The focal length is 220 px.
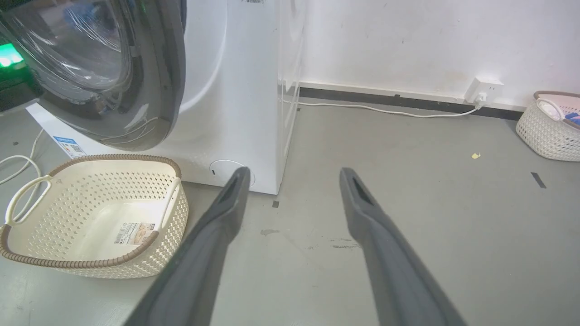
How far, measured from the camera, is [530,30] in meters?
0.66

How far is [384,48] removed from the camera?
76.4 centimetres

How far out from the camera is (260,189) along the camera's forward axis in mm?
571

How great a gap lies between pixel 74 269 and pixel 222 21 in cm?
45.8

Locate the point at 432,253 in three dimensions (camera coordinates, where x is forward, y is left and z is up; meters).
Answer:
(0.514, -0.341, -0.218)

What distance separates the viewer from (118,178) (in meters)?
0.53

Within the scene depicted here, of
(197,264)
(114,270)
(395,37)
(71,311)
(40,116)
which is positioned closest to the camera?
(197,264)

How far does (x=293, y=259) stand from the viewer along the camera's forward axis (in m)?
0.50

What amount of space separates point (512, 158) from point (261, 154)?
87.2cm

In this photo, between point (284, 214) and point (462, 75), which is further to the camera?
point (462, 75)

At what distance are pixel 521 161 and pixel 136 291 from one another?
3.861ft

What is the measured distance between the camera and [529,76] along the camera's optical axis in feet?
2.48

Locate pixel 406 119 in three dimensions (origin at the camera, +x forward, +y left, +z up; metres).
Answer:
(0.861, -0.462, 0.162)

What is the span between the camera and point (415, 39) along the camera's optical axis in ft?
2.40

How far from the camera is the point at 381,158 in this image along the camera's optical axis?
0.72 meters

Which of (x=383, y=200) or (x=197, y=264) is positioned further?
(x=383, y=200)

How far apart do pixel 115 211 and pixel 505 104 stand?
1395mm

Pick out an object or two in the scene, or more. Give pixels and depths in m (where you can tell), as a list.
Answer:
- door (167, 90)
- wall socket (485, 85): 0.783 m
